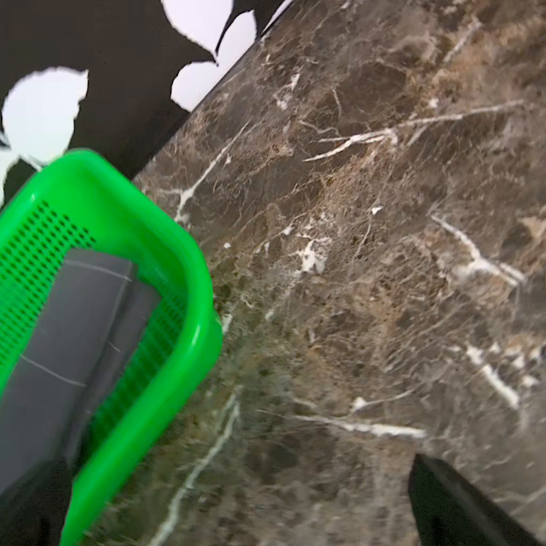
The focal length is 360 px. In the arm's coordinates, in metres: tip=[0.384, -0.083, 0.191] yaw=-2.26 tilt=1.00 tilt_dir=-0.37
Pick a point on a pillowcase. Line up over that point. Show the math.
Pillowcase: at (63, 349)
Where the gripper would land: (358, 466)
Offset right in the picture ≈ -0.243 m
Offset up in the picture ≈ 0.090 m
Picture right, in the arm's axes = (cos(yaw), sin(yaw)) = (cos(-2.26), sin(-2.26)) = (-0.636, -0.772)
Picture up, in the arm's axes = (-sin(yaw), cos(yaw)) = (0.772, -0.636)
Move = offset right × picture right + offset up × picture up = -0.243 × (-0.636, -0.772) + 0.090 × (0.772, -0.636) = (0.224, 0.130) m
Target = tip + move = (0.384, -0.083) + (0.224, 0.130) = (0.608, 0.047) m
Length of the move = √(0.224² + 0.130²) = 0.259 m
Lined up to begin with (within 0.02 m)? 0.259 ≥ 0.02, so no
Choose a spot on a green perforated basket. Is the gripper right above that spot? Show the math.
Green perforated basket: at (195, 271)
Where the gripper would land: (358, 466)
Offset right in the picture ≈ -0.081 m
Offset up in the picture ≈ 0.117 m
Picture right, in the arm's axes = (cos(yaw), sin(yaw)) = (cos(-2.26), sin(-2.26)) = (-0.636, -0.772)
Picture up, in the arm's axes = (-sin(yaw), cos(yaw)) = (0.772, -0.636)
Move = offset right × picture right + offset up × picture up = -0.081 × (-0.636, -0.772) + 0.117 × (0.772, -0.636) = (0.142, -0.012) m
Target = tip + move = (0.384, -0.083) + (0.142, -0.012) = (0.526, -0.095) m
Length of the move = √(0.142² + (-0.012)²) = 0.143 m
Lined up (within 0.02 m)? 0.143 ≥ 0.02, so no
